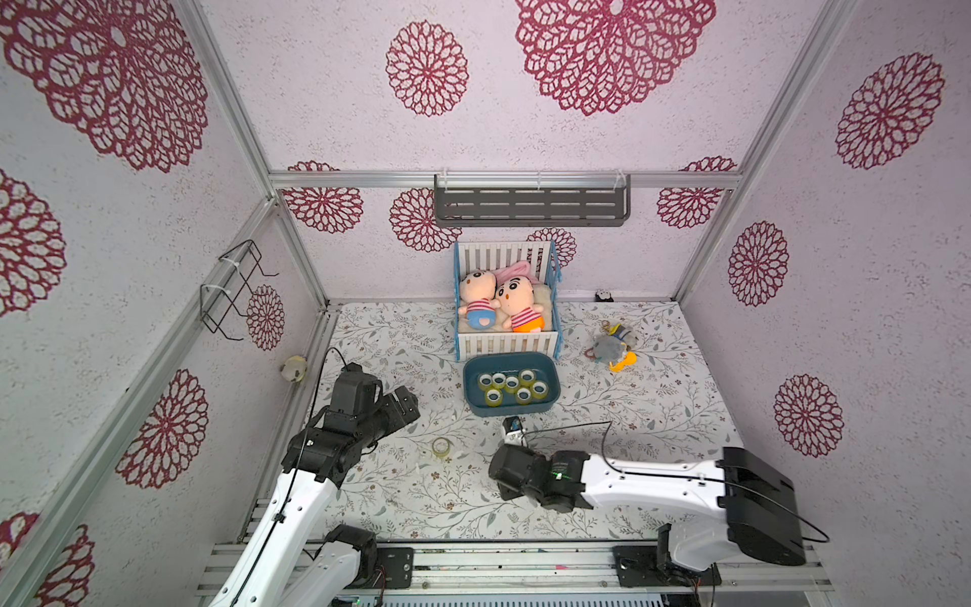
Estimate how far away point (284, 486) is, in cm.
47.0
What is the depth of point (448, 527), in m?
0.81
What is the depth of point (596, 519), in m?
0.82
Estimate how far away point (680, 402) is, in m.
1.00
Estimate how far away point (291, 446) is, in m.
0.50
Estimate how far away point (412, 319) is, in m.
1.19
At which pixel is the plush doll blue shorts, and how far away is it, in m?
(478, 291), 1.078 m
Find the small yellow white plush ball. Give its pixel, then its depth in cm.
(295, 367), 104.7 cm
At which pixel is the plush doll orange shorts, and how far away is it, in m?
(515, 298), 1.042 m
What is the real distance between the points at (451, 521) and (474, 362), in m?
0.39
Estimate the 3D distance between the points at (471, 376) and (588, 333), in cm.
39.7
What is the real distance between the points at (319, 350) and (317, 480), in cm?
73.8
